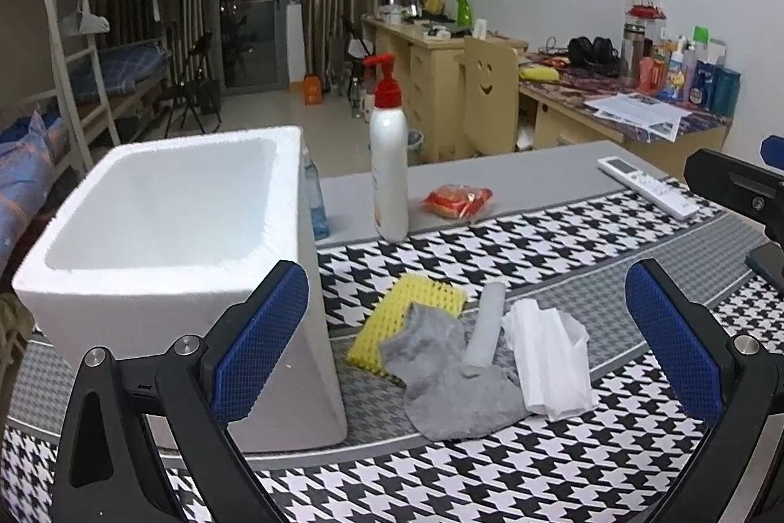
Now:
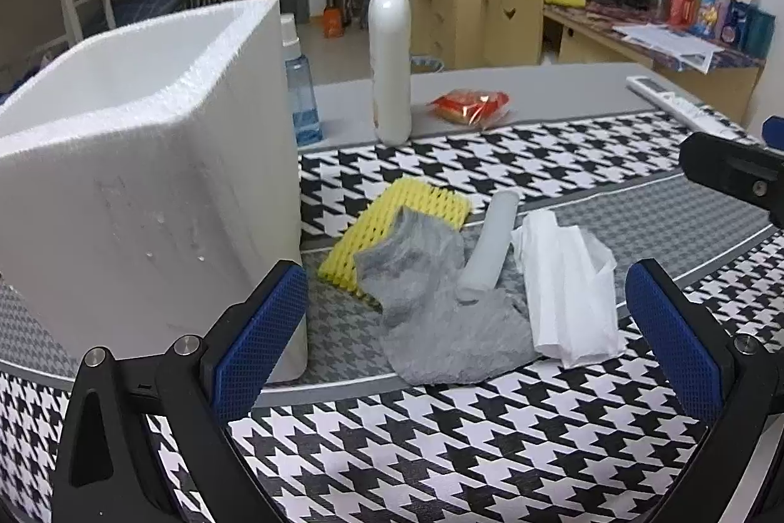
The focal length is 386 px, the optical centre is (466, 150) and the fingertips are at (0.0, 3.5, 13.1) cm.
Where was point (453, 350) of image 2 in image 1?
[463, 413]
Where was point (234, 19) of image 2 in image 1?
[271, 158]
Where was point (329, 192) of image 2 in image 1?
[343, 287]
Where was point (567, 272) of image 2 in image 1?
[549, 346]
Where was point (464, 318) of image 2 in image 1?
[469, 389]
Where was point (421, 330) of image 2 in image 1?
[437, 399]
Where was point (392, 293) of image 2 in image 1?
[411, 373]
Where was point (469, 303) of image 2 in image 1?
[472, 376]
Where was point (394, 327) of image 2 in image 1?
[415, 398]
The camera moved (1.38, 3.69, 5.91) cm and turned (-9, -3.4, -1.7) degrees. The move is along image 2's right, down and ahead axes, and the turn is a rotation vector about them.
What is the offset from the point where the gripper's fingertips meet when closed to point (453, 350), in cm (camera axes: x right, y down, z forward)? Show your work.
In image 1: (463, 413)
Lens distortion: significant, but it mostly cancels in the depth
Without the rotation = (463, 413) rotated by (9, 3.4, 1.7) degrees = (479, 332)
Disparity in x = 479 - 453 = 26 px
Pixels from centre = 479 - 466 = 13 px
Depth = (focal length × move right - pixels from centre × move ahead) / disparity = (386 × 1.38 - 13 × 5.91) / 26 = (532.68 - 76.83) / 26 = 455.85 / 26 = 17.5 cm
Right of the camera ≈ -0.7 cm
Down from the camera ≈ 10.0 cm
From the fingertips = (right, down, depth) - fingertips = (-0.7, 10.0, 17.5) - (0.0, 3.5, 13.1) = (-0.7, 6.5, 4.4) cm
Would closing now pinch that exact spot? no
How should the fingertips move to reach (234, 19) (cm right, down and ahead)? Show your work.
In image 1: (271, 158)
Lens distortion: too large to triangulate
Depth by eye ≈ 20.3 cm
Right of the camera ≈ -14.8 cm
Down from the camera ≈ -8.4 cm
From the fingertips = (right, down, depth) - fingertips = (-14.8, -8.4, 20.3) - (0.0, 3.5, 13.1) = (-14.8, -11.9, 7.2) cm
Would closing now pinch that exact spot? no
